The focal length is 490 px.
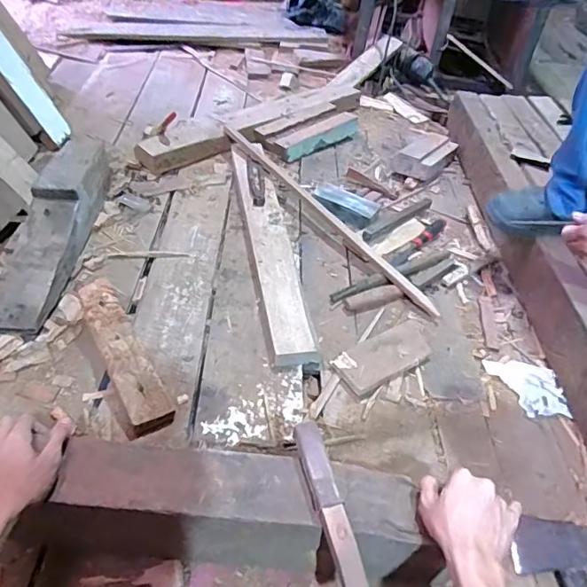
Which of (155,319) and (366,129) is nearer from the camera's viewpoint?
(155,319)

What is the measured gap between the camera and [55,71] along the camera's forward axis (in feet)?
5.71

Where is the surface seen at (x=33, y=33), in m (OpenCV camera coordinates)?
(-1.026, -1.026, 1.944)

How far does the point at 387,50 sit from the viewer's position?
180.2cm

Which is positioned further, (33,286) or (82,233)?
(82,233)

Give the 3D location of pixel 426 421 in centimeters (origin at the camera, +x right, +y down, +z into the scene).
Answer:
(22.7, 21.8, 83.8)

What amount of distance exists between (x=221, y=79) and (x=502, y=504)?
1774mm

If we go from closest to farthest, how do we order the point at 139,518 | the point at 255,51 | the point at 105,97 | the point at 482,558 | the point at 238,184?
the point at 482,558 < the point at 139,518 < the point at 238,184 < the point at 105,97 < the point at 255,51

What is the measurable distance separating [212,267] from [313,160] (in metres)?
0.57

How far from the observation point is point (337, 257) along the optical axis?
1.15 meters

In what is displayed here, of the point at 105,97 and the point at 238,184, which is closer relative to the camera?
the point at 238,184

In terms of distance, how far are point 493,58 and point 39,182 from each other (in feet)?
7.69

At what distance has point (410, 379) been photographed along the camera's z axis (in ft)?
2.93

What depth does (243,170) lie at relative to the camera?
4.311 feet

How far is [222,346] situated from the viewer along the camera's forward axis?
0.93 m

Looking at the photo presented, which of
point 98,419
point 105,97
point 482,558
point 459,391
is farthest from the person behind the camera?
point 105,97

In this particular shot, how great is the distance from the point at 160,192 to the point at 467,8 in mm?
1931

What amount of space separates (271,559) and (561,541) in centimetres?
40.5

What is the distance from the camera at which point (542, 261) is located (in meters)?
1.01

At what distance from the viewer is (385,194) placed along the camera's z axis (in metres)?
1.35

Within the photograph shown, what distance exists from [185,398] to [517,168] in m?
1.07

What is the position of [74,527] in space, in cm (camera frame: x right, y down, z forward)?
(-29.5, 31.5, 66.4)

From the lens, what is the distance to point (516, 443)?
2.690 feet
